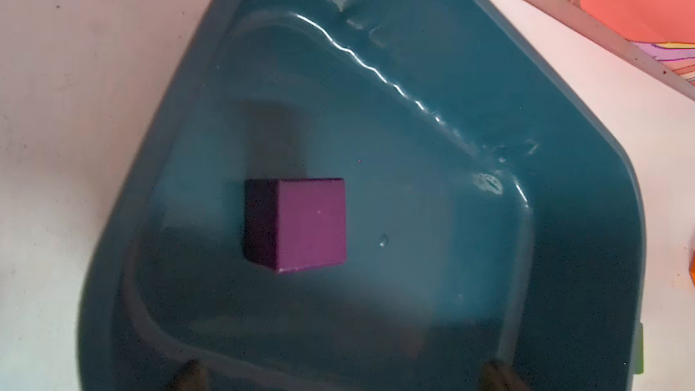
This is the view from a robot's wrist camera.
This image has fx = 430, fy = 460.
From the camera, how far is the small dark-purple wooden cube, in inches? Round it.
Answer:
6 inches.
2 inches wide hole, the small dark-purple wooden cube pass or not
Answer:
Yes.
